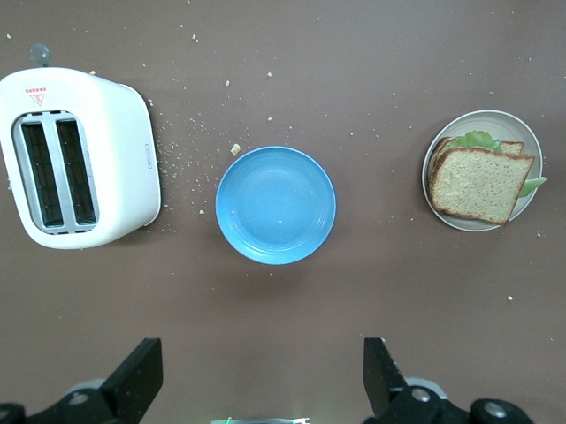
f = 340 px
<question>Up or down, and how much, to bring the fingers in line with the blue plate at <276, 199> in the wrist camera picture in centimetres? Roughly is fine. Number only. Count up as positive.</question>
<answer>+5</answer>
<question>The toaster at <77, 137> is on the left or the right of the end effector?</question>
<answer>left</answer>
<question>how far forward along the gripper's pointing direction is the toaster at <77, 137> relative to the finger tips
(in centimetres) Roughly is fine. Number only.</question>
<answer>28</answer>
